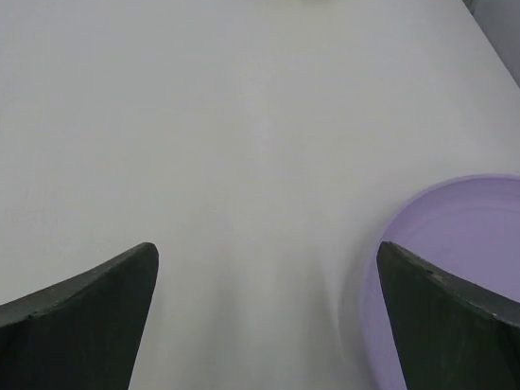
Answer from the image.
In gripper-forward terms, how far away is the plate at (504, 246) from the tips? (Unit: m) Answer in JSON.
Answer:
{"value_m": 0.051}
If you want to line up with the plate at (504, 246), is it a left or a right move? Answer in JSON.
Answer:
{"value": "right"}
